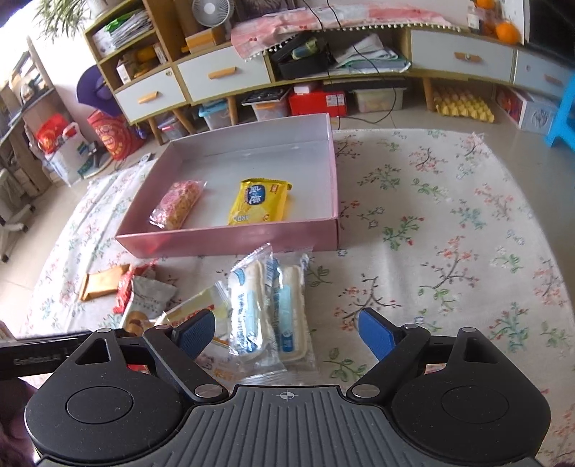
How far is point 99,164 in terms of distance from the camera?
135.9 cm

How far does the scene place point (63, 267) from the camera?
34.2 cm

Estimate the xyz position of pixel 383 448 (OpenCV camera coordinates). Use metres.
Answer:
(0.018, 0.038, 0.038)

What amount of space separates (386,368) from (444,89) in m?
1.339

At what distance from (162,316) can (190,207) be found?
164 mm

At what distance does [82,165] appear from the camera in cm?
135.5

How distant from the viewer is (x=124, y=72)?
880mm

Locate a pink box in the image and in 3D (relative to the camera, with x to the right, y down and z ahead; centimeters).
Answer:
[230,238], at (-5.6, -0.9, 25.4)

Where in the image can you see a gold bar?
(102, 282)

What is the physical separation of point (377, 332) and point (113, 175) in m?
0.585

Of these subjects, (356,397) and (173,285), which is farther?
(173,285)

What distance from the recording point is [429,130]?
34.5 centimetres

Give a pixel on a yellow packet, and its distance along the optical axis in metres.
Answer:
[260, 200], 0.282 metres

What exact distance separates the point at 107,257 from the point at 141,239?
4.43 inches

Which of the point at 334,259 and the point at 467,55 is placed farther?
the point at 467,55

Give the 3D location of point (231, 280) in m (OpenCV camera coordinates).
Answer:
(-0.052, 0.030, 0.239)

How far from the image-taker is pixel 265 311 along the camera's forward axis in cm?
20.1

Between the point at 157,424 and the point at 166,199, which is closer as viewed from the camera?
the point at 157,424

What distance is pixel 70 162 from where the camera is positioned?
50.36 inches

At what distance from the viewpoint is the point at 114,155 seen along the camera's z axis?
1.298 meters

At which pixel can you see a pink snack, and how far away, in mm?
(178, 202), 308 mm

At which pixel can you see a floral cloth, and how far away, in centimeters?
(449, 234), 23.7 centimeters
